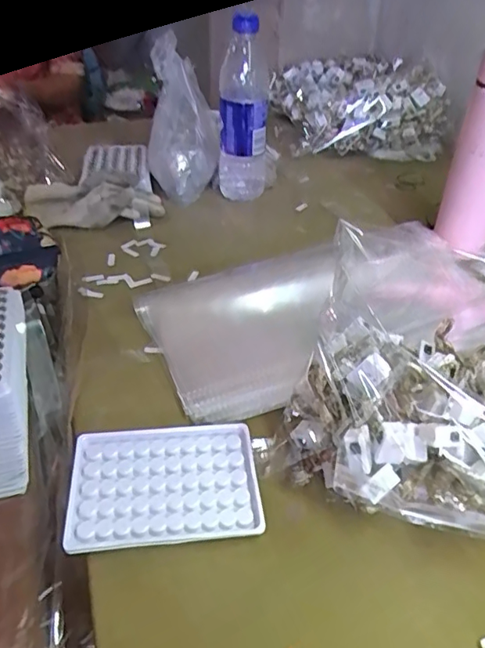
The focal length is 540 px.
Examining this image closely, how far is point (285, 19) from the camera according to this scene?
3.393 feet

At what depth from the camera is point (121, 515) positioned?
0.364m

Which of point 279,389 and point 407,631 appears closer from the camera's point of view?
point 407,631

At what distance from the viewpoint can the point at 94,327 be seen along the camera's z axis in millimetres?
527

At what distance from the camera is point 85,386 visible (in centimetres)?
46.0

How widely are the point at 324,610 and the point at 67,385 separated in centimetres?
27.1

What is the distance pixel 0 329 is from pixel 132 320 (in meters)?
0.144

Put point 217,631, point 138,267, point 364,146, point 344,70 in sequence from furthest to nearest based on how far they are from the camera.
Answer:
point 344,70 > point 364,146 > point 138,267 > point 217,631

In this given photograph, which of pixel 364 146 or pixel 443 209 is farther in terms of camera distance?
pixel 364 146

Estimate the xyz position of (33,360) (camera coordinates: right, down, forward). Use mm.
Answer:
(-181, 31, 468)

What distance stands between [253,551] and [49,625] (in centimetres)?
14.1

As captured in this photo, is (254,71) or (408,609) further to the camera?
(254,71)

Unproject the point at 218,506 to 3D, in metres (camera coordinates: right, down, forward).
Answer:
(-0.016, 0.126, 0.374)

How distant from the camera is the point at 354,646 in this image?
1.032 feet

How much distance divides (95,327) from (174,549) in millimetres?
246

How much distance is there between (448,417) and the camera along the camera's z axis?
1.170 feet

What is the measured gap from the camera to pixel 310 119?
0.876 m

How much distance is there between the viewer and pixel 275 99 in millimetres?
1005

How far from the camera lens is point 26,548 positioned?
15.62 inches

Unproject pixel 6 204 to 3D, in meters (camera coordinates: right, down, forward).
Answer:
(-0.333, -0.168, 0.764)

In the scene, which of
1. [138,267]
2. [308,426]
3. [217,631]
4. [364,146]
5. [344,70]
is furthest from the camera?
[344,70]

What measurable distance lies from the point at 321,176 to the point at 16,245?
481mm

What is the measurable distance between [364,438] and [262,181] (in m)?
0.484
